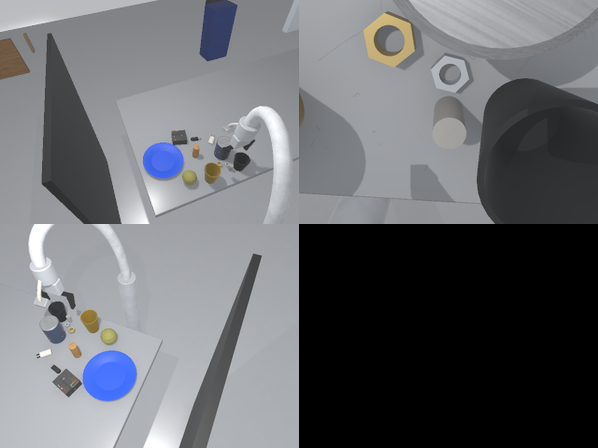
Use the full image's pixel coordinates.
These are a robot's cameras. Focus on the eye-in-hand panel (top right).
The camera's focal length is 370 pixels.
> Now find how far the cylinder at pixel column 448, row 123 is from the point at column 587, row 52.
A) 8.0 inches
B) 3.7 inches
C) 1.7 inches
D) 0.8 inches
B
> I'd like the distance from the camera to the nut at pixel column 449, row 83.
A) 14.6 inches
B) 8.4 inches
B
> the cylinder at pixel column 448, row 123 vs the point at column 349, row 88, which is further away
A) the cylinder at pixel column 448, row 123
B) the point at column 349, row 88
B
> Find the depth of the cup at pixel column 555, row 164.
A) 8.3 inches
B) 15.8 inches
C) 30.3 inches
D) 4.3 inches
A
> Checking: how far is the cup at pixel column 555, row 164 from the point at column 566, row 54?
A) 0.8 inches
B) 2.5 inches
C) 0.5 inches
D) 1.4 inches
B
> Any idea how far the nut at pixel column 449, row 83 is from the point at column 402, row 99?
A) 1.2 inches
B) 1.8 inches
A
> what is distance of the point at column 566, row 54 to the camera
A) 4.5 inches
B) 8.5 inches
B
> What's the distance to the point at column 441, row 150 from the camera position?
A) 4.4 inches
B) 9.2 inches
B
